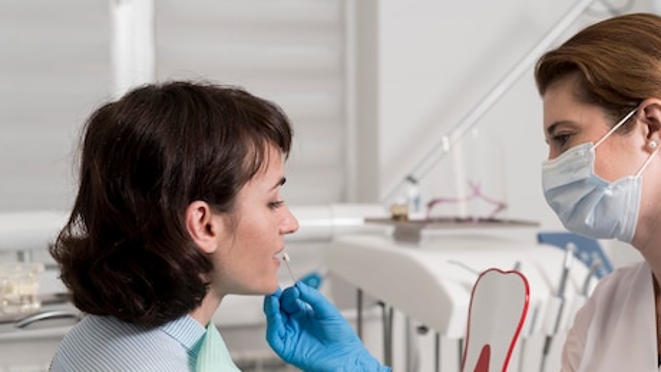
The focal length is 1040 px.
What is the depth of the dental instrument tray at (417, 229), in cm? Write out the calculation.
Edges: (366, 223), (538, 223)
Real size ≈ 36.9 cm
Apparent size = 538 − 366 = 172 px
Depth = focal length × real size ÷ apparent size = 1040 × 36.9 ÷ 172 = 223.1 cm
